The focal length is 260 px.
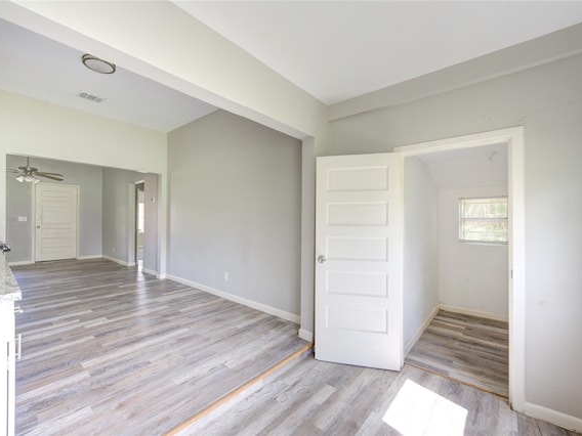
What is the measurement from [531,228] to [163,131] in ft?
18.7

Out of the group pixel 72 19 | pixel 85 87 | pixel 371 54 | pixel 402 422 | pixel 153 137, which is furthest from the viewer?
pixel 153 137

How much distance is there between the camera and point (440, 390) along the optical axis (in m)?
2.15

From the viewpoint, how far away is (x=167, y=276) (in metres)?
5.34

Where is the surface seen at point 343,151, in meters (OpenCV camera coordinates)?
(0.58, -0.73, 2.90)

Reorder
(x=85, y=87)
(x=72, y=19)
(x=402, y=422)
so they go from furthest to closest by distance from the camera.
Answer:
(x=85, y=87), (x=402, y=422), (x=72, y=19)

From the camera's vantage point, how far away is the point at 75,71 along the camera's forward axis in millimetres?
2928

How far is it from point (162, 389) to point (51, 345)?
4.93ft

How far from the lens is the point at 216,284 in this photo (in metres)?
4.31

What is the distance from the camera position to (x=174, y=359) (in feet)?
7.96

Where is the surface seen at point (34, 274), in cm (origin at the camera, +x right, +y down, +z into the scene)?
(-540, 119, 547)

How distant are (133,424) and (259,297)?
83.4 inches

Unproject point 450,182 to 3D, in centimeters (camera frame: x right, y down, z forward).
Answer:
(238, -53, 393)

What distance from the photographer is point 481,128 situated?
2126 mm

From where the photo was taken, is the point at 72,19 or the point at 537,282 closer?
the point at 72,19

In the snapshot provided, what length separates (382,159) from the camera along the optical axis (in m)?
2.47

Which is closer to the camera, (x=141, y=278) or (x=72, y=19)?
(x=72, y=19)

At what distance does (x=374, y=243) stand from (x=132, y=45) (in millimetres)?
2302

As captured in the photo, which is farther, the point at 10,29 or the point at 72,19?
the point at 10,29

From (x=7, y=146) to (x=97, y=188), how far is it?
4.94 m

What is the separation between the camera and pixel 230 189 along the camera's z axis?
4.11 meters

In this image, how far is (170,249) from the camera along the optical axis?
17.5 ft

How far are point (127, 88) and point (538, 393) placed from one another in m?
5.07
